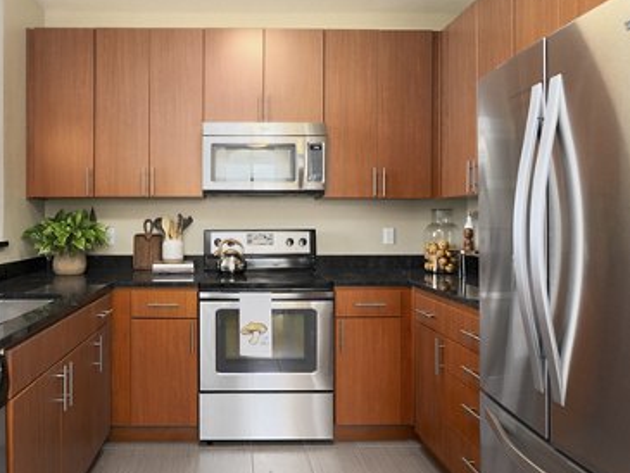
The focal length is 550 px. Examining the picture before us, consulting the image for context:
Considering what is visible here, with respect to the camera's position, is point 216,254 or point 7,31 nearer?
point 7,31

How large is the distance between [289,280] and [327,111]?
3.47 ft

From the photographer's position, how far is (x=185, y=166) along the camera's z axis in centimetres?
324

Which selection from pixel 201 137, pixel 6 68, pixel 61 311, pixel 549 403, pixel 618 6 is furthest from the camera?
pixel 201 137

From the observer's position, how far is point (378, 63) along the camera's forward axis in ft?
11.1

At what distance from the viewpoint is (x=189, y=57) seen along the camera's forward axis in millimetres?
3209

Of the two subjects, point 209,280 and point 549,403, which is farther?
point 209,280

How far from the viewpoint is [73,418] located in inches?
85.8

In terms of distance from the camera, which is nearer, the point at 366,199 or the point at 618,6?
the point at 618,6

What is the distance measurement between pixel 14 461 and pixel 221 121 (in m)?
2.20

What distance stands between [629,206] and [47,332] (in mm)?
1761

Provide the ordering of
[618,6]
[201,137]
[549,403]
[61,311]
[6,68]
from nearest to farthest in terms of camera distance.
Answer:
[618,6], [549,403], [61,311], [6,68], [201,137]

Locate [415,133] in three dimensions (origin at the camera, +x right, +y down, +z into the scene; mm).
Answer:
(592, -627, 3454)

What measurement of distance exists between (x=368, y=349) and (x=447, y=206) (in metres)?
1.18

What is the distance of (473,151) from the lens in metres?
2.92

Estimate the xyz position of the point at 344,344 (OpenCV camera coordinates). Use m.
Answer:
(0.15, 0.59, 3.10)

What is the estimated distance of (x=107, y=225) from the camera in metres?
3.45

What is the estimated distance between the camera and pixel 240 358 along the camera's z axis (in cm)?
300

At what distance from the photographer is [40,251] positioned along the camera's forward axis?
9.97 feet

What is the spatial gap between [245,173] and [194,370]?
1.18 metres

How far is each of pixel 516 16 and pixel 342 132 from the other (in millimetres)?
1210

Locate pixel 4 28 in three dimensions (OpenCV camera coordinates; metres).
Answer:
(-1.67, -1.12, 2.73)

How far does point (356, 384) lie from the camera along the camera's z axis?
3123mm
